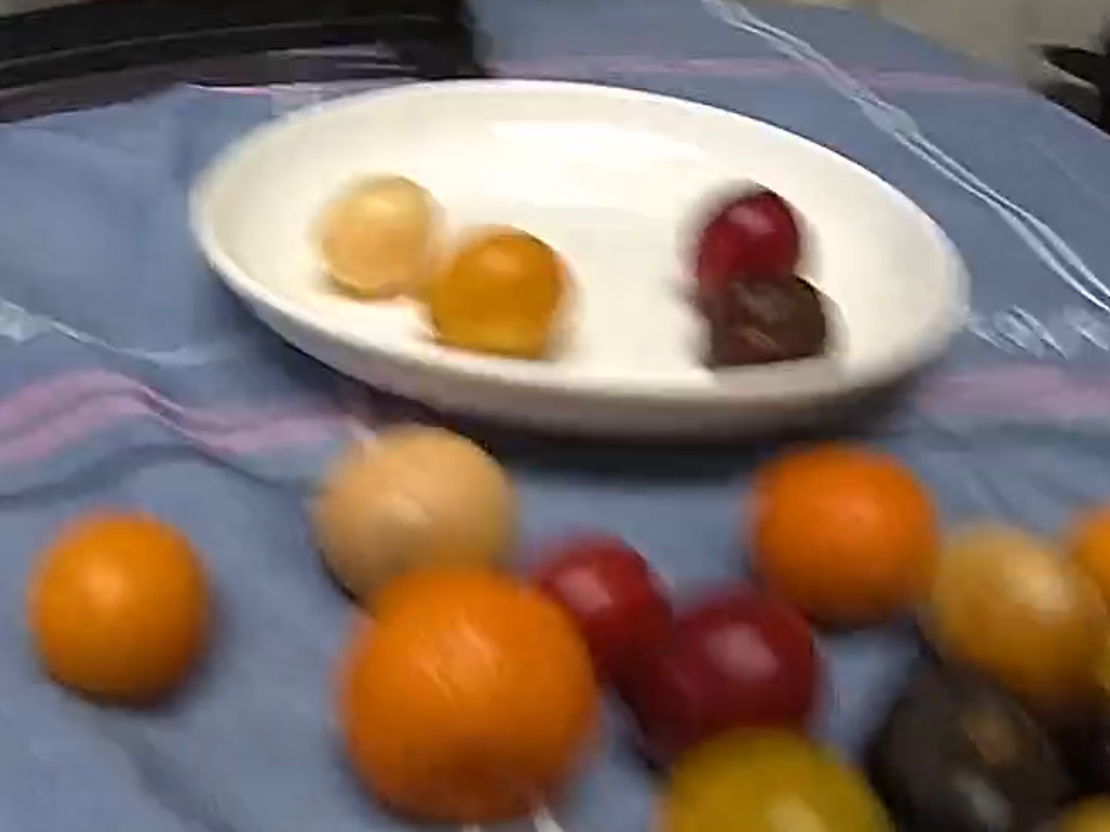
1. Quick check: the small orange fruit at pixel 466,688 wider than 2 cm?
yes
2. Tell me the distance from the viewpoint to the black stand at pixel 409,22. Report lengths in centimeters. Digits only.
50.0
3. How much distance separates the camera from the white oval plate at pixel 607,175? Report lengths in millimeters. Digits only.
410
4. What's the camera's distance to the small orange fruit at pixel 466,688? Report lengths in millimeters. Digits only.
170
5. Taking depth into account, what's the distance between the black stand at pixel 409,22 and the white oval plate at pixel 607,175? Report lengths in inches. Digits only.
7.5
